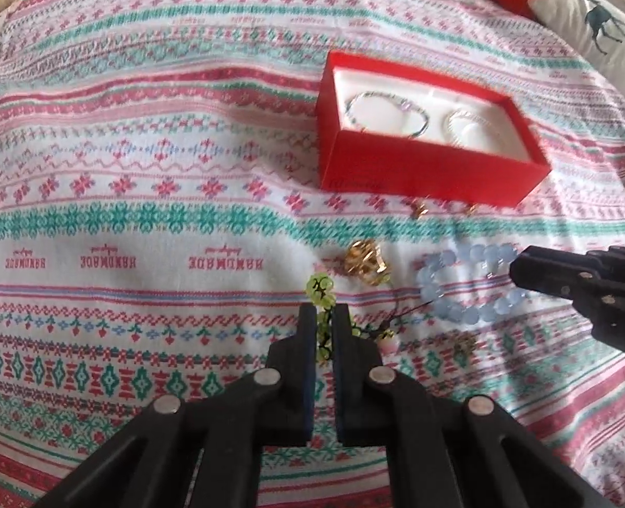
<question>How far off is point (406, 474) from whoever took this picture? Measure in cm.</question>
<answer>That's 4.9 cm.</answer>
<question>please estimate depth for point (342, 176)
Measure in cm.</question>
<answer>The camera is 20.3 cm from point (342, 176).</answer>
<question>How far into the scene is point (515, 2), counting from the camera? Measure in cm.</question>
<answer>The camera is 52.3 cm from point (515, 2).</answer>
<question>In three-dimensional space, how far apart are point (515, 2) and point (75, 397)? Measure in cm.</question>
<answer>106.8 cm</answer>
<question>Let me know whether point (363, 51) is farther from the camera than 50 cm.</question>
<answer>No.</answer>
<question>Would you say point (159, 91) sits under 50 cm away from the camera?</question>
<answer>Yes.</answer>
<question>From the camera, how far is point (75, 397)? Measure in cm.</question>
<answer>12.2 cm, roughly.</answer>
